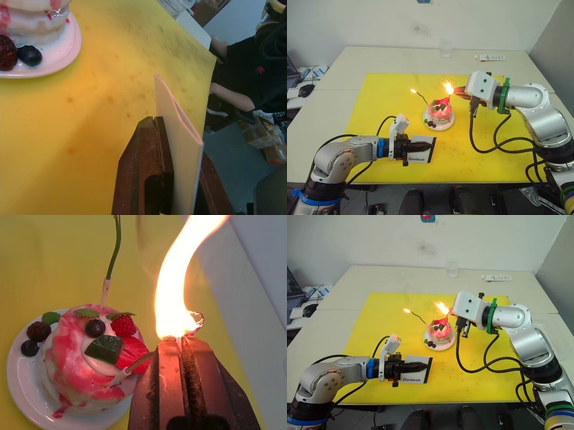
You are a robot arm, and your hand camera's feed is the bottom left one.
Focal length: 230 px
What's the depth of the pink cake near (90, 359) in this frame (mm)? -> It's about 162 mm away.
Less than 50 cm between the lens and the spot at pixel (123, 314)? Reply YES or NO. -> YES
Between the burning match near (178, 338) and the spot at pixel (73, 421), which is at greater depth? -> The more distant is the spot at pixel (73, 421).
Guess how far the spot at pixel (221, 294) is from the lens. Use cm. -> Looks like 47.9 cm.
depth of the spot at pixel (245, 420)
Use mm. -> Looks like 59 mm.
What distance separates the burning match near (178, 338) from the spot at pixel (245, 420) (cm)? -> I get 4.3 cm.
